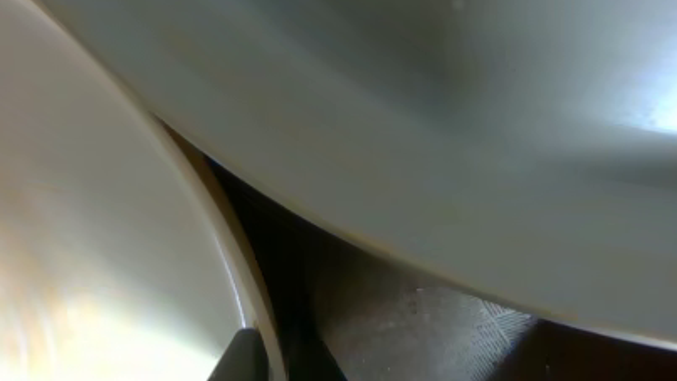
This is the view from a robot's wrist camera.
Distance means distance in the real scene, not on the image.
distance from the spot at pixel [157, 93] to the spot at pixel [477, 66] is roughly 0.04 metres
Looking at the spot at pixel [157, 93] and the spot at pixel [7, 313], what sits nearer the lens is the spot at pixel [157, 93].
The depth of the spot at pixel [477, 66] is 0.08 metres.
